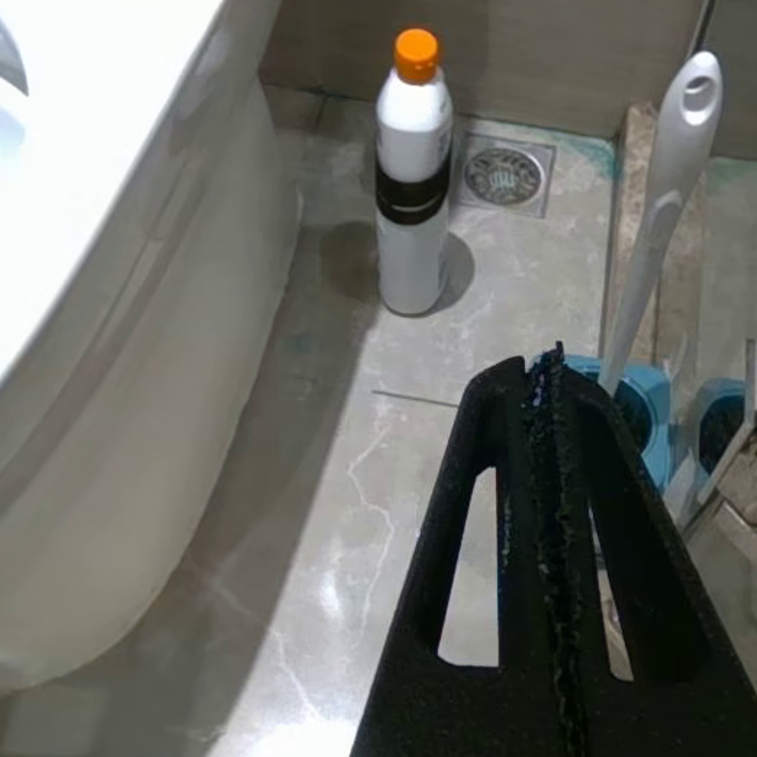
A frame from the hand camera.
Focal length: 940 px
### How wide must the gripper open to fit around the cleaner?
The true width of the cleaner is 2.2 in.

### Which is the more faraway one, the floor drain at 505,164 or the cleaner?
For the floor drain at 505,164 versus the cleaner, the deeper object is the floor drain.

